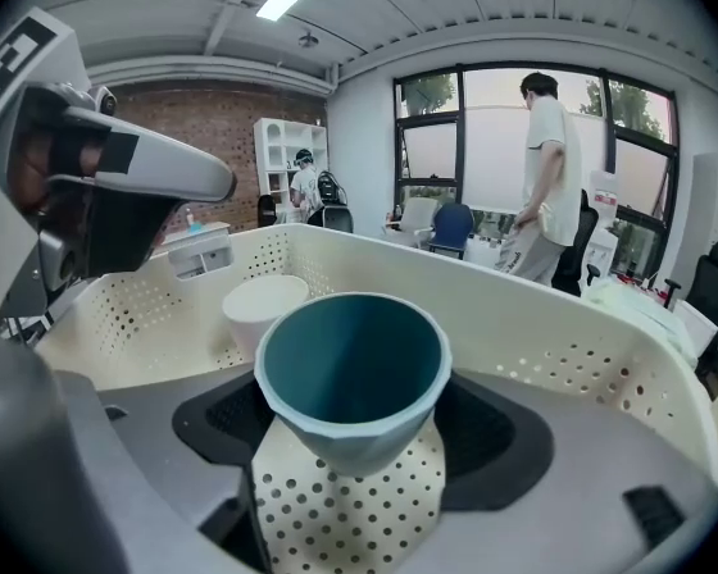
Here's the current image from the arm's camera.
Could you estimate how far the teal cup is from the camera? Reply in plain English. Don't guess: give "NOT_FOUND" if it isn't shown.
9 cm, roughly.

